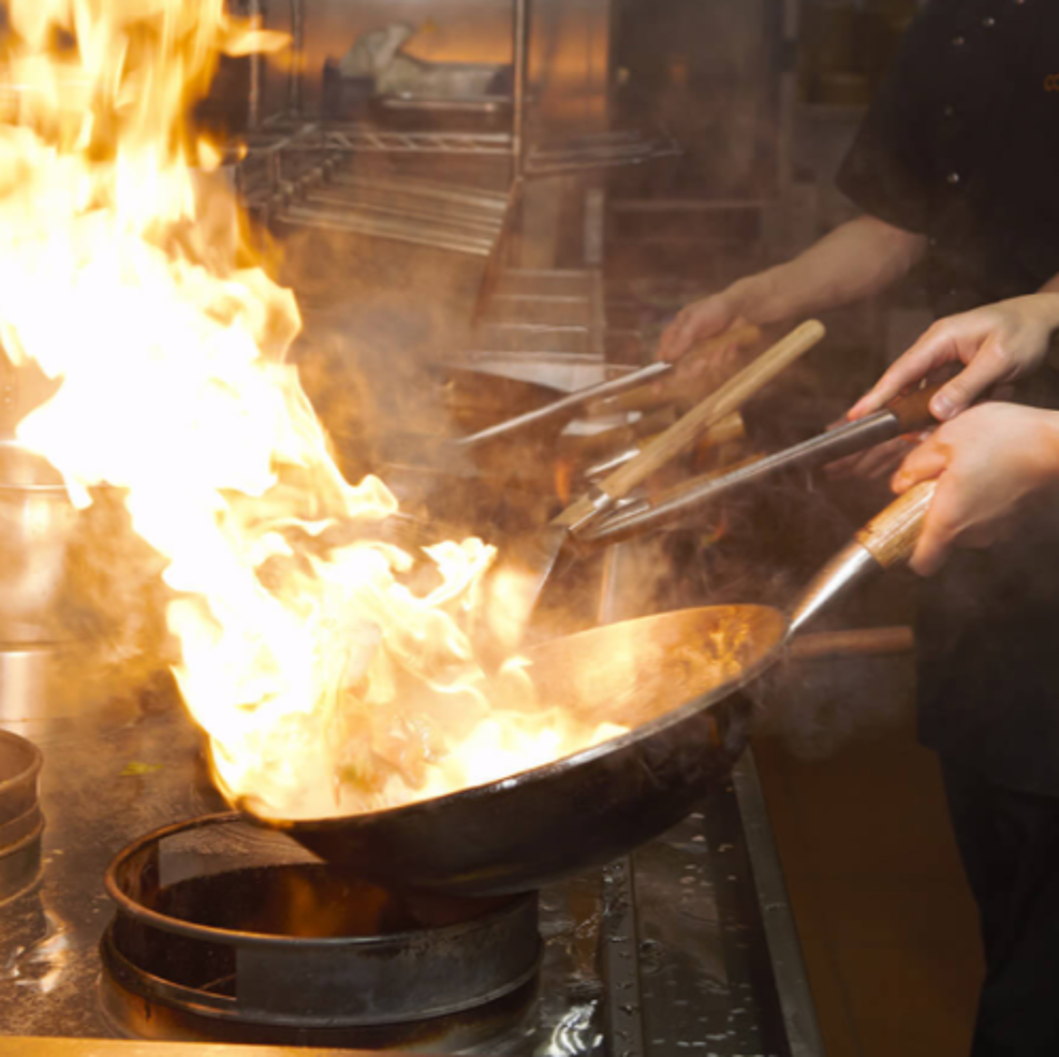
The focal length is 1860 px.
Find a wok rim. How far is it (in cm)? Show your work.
Position in the image: (564, 761)
Edges: (259, 825), (788, 634)
Size in pixels = √((788 - 259)² + (825 - 634)²) = 562 px
Real size ≈ 34.6 cm
Depth = focal length × real size / size in pixels = 1860 × 34.6 / 562 = 114.5 cm
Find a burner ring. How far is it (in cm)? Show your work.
Position in the image: (306, 945)
Edges: (111, 924), (534, 971)
Size in pixels = √((534 - 111)² + (971 - 924)²) = 426 px
Real size ≈ 26.9 cm
Depth = focal length × real size / size in pixels = 1860 × 26.9 / 426 = 117.5 cm
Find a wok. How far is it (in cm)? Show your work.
Position in the image: (623, 769)
Edges: (382, 884), (928, 503)
Size in pixels = √((928 - 382)² + (884 - 503)²) = 666 px
Real size ≈ 41.6 cm
Depth = focal length × real size / size in pixels = 1860 × 41.6 / 666 = 116.2 cm
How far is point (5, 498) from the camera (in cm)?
157.5
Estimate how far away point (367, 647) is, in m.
1.39
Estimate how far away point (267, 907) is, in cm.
128.2
